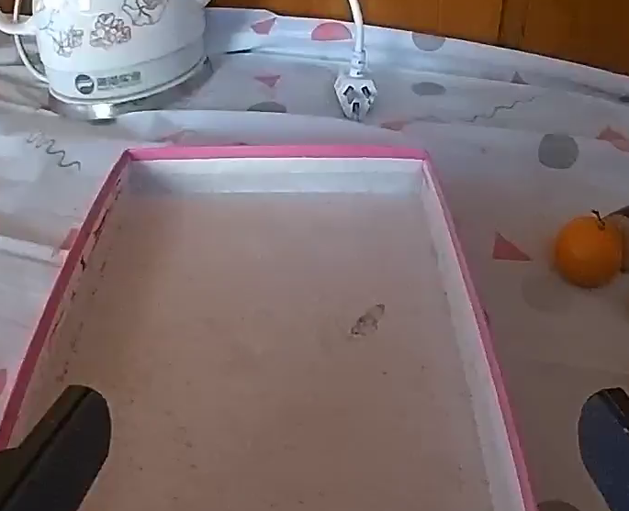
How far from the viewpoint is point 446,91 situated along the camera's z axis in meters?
0.462

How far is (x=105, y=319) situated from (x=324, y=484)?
0.134 meters

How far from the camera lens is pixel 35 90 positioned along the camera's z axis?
0.471 meters

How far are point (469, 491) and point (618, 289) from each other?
0.163 meters

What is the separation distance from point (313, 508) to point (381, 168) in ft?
0.673

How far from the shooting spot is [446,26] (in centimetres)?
50.0

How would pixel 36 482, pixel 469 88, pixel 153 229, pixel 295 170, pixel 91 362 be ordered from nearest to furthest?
1. pixel 36 482
2. pixel 91 362
3. pixel 153 229
4. pixel 295 170
5. pixel 469 88

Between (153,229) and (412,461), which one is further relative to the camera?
(153,229)

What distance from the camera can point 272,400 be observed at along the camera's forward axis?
23.1 cm

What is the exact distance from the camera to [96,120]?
0.424 metres

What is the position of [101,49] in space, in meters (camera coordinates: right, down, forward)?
(-0.166, -0.155, 0.392)

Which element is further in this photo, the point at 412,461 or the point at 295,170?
the point at 295,170

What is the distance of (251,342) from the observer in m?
0.255

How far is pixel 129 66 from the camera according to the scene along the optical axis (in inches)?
16.07

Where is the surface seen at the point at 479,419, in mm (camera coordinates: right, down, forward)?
(67, 68, 218)

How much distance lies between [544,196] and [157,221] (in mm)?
247

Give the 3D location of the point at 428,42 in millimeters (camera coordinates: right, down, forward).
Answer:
(102, -192, 477)

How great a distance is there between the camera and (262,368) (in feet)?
0.802

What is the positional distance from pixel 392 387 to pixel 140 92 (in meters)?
0.320

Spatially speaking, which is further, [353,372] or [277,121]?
[277,121]

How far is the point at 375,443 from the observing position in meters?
0.216

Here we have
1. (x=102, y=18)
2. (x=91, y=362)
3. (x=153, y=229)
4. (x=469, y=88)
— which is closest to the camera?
(x=91, y=362)

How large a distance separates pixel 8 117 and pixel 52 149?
9.8 cm
